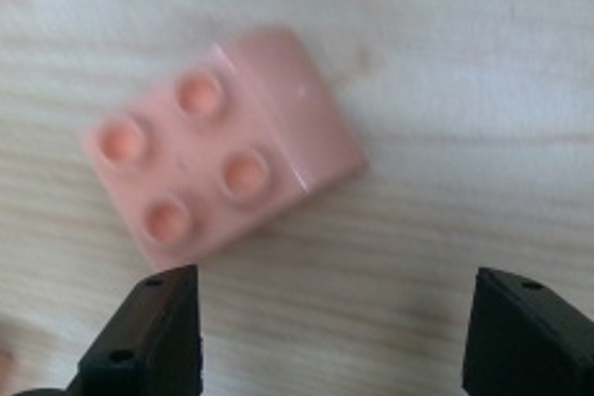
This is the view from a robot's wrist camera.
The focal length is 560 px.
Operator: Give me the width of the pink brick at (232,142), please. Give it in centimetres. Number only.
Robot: 3.6
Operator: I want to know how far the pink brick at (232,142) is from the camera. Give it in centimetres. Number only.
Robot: 12.0
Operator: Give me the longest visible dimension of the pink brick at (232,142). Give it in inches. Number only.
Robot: 2.1
